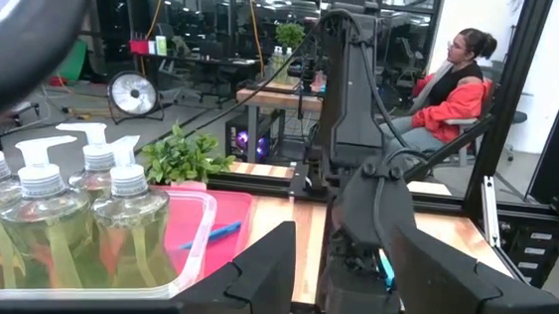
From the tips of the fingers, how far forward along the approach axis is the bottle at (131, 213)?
13.5 cm along the approach axis.

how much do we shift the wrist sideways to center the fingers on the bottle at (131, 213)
Close to 15.8 cm left.

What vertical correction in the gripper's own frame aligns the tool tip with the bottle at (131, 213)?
Shift 5.6 cm down.

